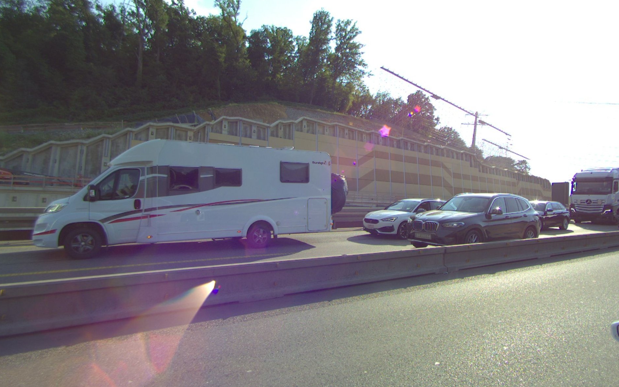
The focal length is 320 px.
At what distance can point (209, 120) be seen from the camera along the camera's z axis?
4831 centimetres

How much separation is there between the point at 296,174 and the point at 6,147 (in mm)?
45617

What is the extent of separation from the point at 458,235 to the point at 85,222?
29.6ft

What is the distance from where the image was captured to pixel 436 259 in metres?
6.58

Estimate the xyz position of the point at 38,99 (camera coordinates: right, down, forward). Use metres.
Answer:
(-48.51, -16.16, 58.43)

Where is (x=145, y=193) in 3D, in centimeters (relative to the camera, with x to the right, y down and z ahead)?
(-388, -1, 766)

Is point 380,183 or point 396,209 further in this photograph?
point 380,183

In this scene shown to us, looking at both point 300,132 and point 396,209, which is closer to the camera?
point 396,209

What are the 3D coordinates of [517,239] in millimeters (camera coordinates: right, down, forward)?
(5224, 1122, 8037)

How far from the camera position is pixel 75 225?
6.99 meters

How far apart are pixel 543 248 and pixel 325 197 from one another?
6.22m

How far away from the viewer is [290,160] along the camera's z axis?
9.43m

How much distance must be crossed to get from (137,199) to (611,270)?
10.6 meters

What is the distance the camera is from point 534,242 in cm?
855

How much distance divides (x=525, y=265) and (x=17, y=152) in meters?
49.5

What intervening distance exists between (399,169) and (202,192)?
2703 inches

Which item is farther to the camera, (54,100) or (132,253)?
(54,100)

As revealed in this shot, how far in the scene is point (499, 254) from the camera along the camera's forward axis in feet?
25.2

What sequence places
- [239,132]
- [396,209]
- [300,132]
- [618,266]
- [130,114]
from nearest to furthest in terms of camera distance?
1. [618,266]
2. [396,209]
3. [239,132]
4. [300,132]
5. [130,114]

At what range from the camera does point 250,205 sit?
345 inches

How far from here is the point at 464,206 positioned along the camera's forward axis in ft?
35.3

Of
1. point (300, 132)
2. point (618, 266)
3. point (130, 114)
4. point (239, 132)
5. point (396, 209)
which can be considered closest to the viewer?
point (618, 266)

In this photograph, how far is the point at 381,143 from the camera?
70.0 meters
